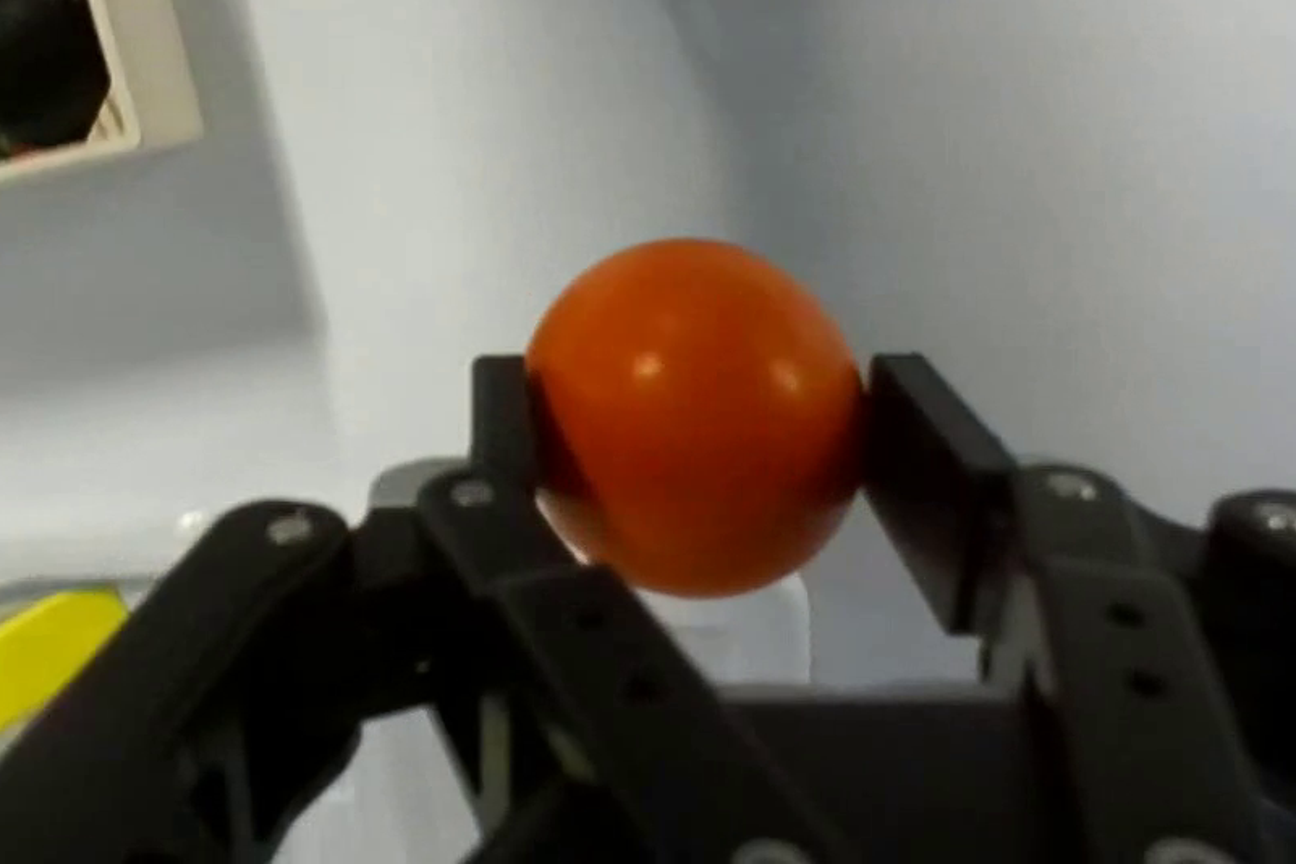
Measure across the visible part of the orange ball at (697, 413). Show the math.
Real span ≈ 4.8 cm
Endpoints: (679, 240), (717, 594)
Span in the image = √((717 − 679)² + (594 − 240)²) = 356 px
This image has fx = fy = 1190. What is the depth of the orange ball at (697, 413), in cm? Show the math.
Depth = focal length × real span / span in the image = 1190 × 4.8 / 356 = 16.0 cm
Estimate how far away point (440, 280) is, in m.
0.406
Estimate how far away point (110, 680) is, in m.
0.097
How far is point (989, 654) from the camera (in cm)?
12.6
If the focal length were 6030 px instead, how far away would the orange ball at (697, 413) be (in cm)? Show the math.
Depth = focal length × real span / span in the image = 6030 × 4.8 / 356 = 81.3 cm
